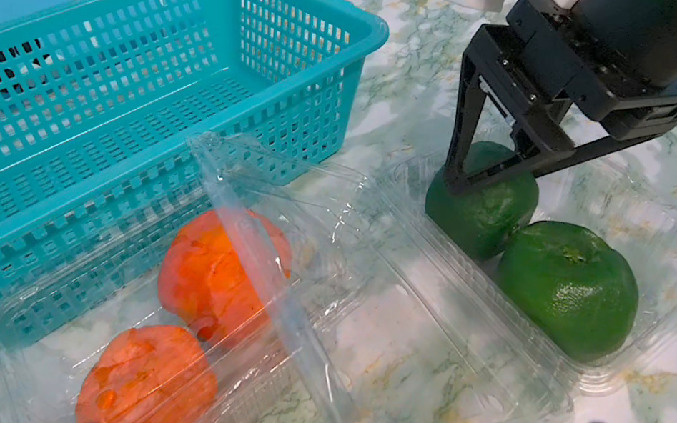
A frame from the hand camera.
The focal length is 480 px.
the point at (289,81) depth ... 31.2 centimeters
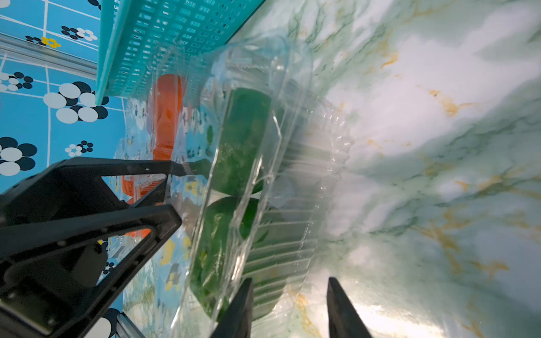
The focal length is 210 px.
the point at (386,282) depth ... 11.5 centimeters
